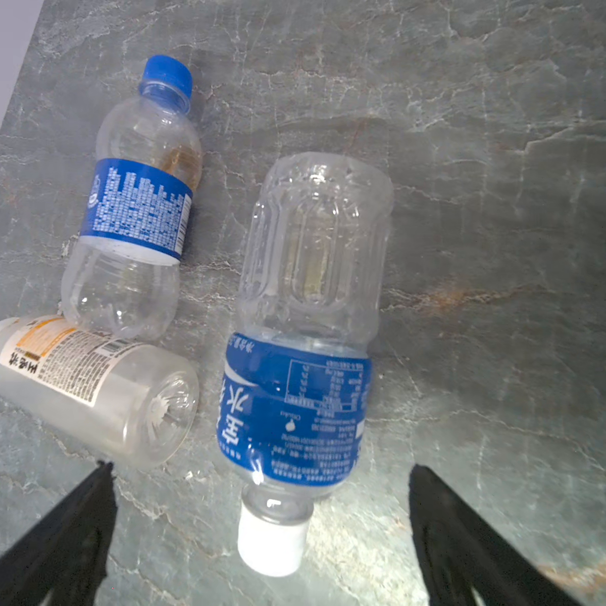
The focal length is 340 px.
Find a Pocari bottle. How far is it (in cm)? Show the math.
Pixel: (297, 362)
Edge pixels: (225, 355), (372, 374)
Span in the image = sqrt((372 - 225)^2 + (374 - 355)^2) = 148 px
Actual span ≈ 6.0 cm
Distance from the camera = focal length * actual span / span in the image = 340 * 6.0 / 148 = 13.8 cm
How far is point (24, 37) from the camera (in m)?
0.337
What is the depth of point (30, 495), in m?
0.264
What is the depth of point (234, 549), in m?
0.193
